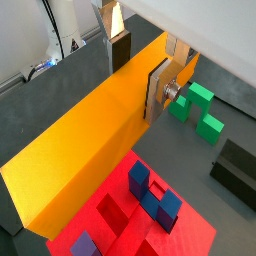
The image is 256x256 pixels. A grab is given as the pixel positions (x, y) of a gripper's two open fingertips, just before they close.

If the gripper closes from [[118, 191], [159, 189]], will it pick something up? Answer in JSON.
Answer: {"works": false, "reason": "blocked"}

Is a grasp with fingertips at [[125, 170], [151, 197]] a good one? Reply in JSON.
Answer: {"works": true}

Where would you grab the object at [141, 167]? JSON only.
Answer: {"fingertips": [[126, 171], [151, 195]]}

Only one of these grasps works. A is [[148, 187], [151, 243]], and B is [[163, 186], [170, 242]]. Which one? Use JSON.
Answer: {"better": "B", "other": "slips"}

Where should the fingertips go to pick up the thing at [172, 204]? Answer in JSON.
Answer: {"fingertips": [[155, 199], [180, 224]]}

